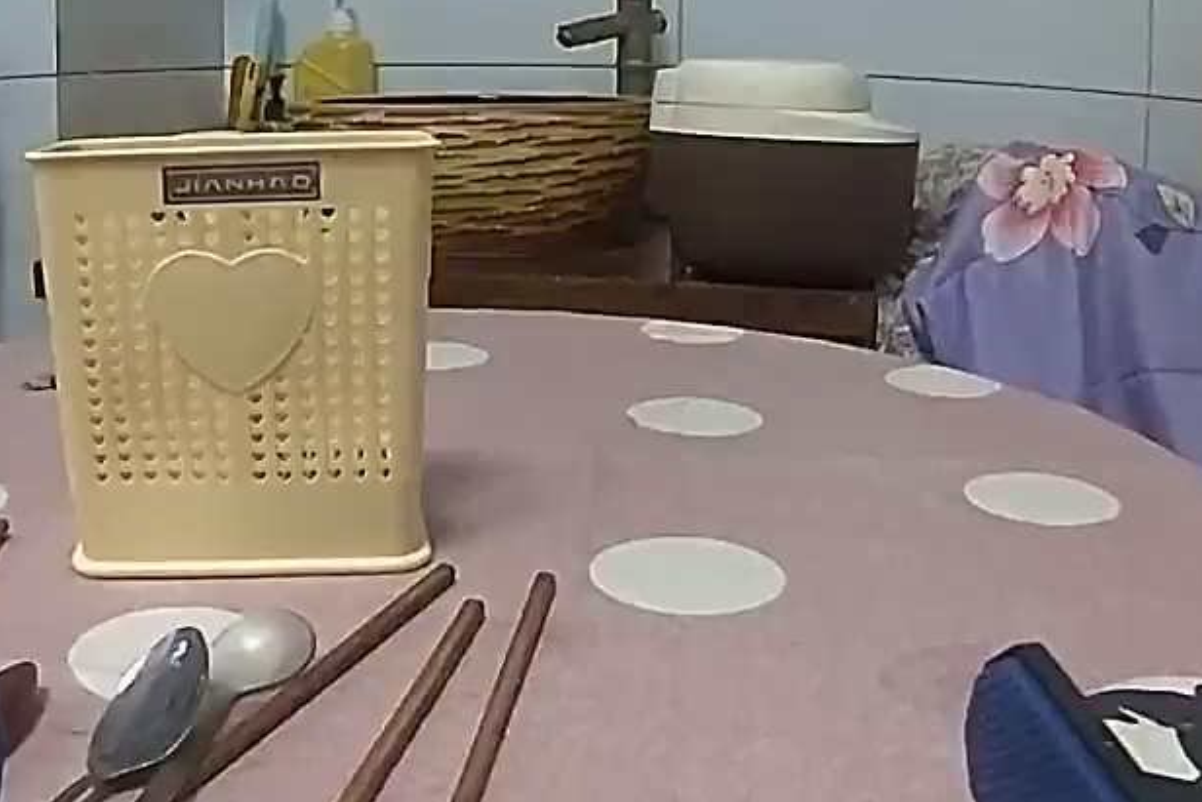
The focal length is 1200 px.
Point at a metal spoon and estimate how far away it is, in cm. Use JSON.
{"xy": [266, 644], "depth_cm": 34.5}
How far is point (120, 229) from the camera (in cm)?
39.3
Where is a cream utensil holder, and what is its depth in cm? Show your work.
Location: (235, 283)
Opposite edges: (55, 357), (422, 349)
Span in the image = √((422 − 55)² + (357 − 349)²) = 367 px
Actual span ≈ 12.9 cm
Distance = focal length × actual span / span in the image = 1200 × 12.9 / 367 = 42.2 cm
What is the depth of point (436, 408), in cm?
63.5
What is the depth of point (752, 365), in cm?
72.8
